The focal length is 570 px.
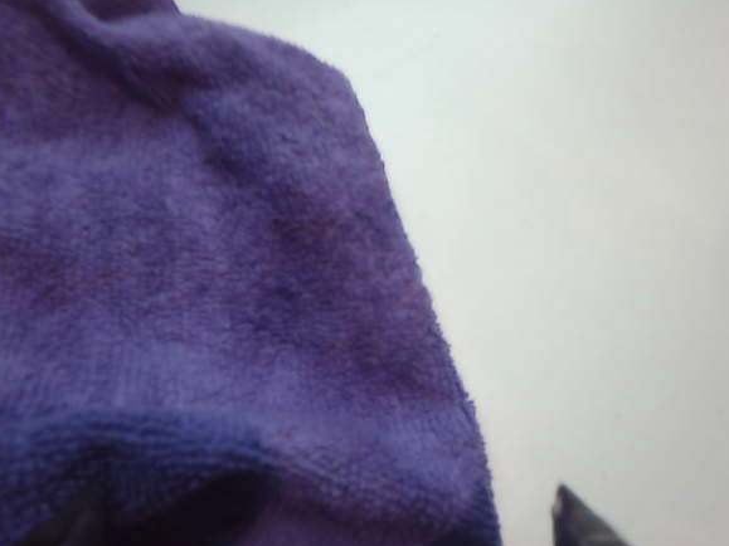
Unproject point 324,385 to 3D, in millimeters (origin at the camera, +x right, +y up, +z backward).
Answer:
(-10, -27, -138)

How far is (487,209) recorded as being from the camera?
0.634ft

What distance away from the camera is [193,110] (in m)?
0.162

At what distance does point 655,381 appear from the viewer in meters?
0.180

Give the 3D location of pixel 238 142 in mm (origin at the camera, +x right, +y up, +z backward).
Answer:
(-34, 36, -159)

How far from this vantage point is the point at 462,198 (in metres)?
0.193

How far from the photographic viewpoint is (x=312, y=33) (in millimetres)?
207

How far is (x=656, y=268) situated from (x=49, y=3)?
206mm

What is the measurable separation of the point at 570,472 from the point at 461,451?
0.052 metres

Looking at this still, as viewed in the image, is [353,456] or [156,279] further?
[156,279]

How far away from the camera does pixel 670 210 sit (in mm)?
208

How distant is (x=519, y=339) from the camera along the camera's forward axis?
0.177 meters

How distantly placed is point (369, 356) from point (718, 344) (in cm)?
12.7

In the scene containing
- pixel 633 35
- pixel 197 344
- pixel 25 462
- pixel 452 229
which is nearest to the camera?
pixel 25 462

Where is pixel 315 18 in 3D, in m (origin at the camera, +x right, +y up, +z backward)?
(-0.018, 0.092, -0.210)

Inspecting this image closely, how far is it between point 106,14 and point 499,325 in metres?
0.147

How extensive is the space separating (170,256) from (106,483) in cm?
5.8

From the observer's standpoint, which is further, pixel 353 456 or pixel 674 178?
pixel 674 178

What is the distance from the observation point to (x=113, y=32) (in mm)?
162

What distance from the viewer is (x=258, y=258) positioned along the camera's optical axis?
0.152 meters

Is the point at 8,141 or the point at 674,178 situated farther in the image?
the point at 674,178

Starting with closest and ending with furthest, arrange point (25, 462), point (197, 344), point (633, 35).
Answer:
point (25, 462) < point (197, 344) < point (633, 35)

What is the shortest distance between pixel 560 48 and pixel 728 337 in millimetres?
127
